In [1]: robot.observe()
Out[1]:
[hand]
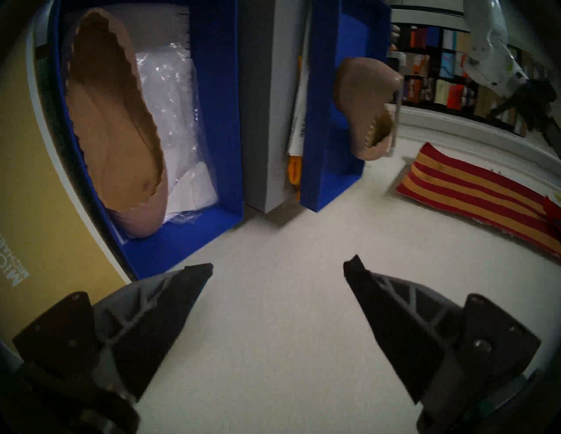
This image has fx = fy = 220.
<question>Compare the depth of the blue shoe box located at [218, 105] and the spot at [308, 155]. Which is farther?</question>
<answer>The spot at [308, 155].</answer>
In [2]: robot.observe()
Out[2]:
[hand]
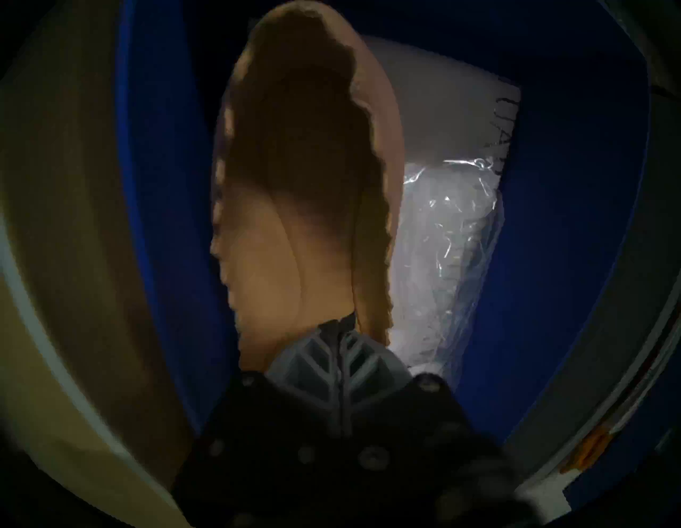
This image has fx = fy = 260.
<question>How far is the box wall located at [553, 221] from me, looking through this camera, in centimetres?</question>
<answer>11.5 cm.</answer>
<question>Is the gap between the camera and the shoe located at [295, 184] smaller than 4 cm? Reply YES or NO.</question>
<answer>NO.</answer>
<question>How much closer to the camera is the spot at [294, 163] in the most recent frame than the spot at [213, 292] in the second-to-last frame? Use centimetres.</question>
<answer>19.1 cm.</answer>
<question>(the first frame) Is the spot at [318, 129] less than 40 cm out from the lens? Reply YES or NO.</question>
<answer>YES.</answer>
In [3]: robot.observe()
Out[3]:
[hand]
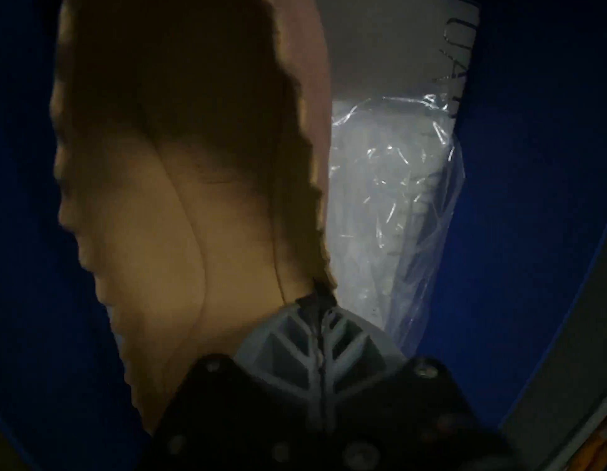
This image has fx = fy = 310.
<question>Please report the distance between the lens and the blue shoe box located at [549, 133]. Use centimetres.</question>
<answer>8.2 cm.</answer>
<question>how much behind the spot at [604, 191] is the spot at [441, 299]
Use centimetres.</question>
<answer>6.7 cm.</answer>
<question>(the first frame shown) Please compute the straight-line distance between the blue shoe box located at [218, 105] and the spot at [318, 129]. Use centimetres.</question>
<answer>12.6 cm.</answer>
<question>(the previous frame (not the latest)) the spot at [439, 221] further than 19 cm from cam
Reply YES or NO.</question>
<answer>NO.</answer>
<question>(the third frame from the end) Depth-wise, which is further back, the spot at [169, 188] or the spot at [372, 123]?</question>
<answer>The spot at [169, 188].</answer>
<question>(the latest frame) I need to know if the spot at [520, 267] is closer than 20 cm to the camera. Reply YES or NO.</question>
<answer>YES.</answer>
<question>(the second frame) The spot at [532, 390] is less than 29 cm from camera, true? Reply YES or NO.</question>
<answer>YES.</answer>
